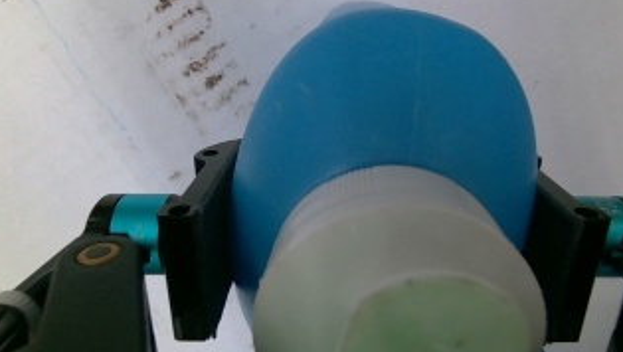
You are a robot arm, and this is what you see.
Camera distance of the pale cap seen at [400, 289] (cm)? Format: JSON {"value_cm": 4.9}
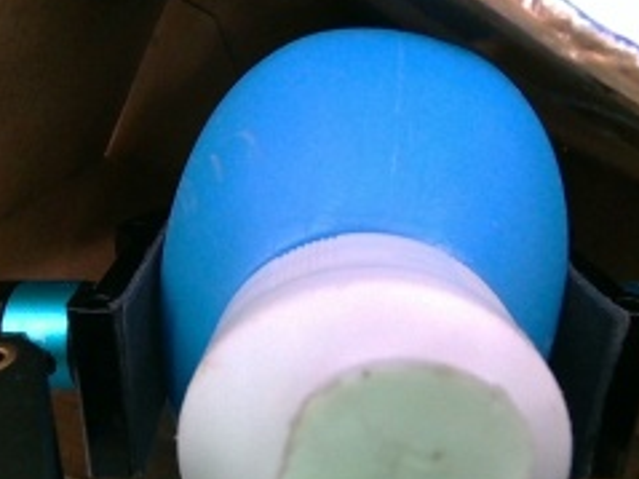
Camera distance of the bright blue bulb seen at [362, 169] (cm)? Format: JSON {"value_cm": 7.7}
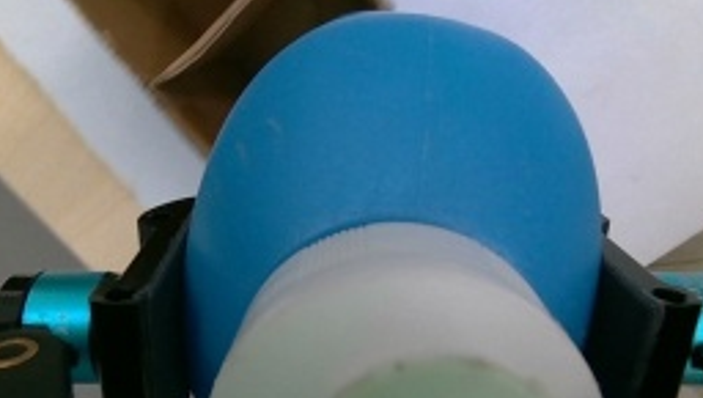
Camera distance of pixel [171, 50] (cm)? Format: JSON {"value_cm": 30.9}
